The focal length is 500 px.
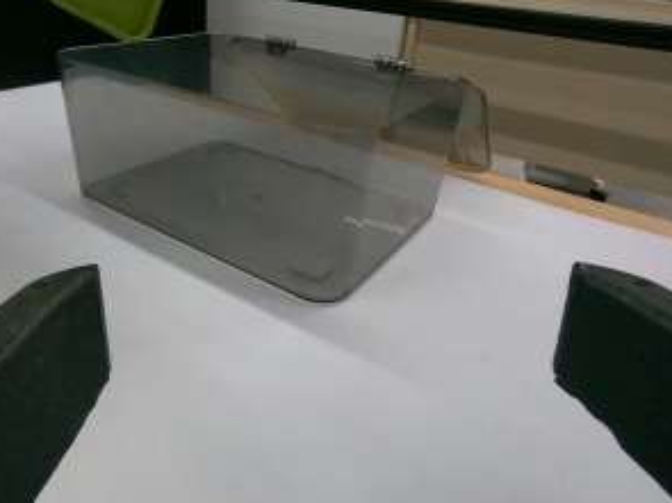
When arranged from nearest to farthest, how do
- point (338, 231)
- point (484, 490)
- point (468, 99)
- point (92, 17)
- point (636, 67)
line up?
point (484, 490), point (338, 231), point (92, 17), point (468, 99), point (636, 67)

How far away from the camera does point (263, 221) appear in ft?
0.860

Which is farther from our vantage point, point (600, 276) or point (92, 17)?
point (92, 17)

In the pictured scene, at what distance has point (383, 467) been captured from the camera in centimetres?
19.0

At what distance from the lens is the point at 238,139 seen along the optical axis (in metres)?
0.247

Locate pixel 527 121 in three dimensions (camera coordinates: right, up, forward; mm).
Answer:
(520, 356, 1411)

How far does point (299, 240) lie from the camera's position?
0.255 m

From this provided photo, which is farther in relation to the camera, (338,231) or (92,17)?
(92,17)

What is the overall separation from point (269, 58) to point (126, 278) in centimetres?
23.5

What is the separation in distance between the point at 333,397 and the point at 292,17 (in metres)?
1.574

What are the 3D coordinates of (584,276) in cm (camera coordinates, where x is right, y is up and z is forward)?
(4.2, -0.4, 8.9)

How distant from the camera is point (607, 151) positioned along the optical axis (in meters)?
1.349

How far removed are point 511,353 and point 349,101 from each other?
0.760ft

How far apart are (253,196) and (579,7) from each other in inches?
50.11

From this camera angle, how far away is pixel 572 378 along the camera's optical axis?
9.4 cm

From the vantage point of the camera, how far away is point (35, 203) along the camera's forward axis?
1.075 ft

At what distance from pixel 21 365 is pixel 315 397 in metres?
0.165

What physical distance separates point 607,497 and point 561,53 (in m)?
1.324

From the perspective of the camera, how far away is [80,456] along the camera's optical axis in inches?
6.85

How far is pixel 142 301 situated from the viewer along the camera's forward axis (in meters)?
0.254

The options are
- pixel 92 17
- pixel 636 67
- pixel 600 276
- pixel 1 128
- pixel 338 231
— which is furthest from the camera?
pixel 636 67

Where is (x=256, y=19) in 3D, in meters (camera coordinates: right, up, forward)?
(-0.266, 0.770, 1.617)

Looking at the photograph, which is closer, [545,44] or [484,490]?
[484,490]
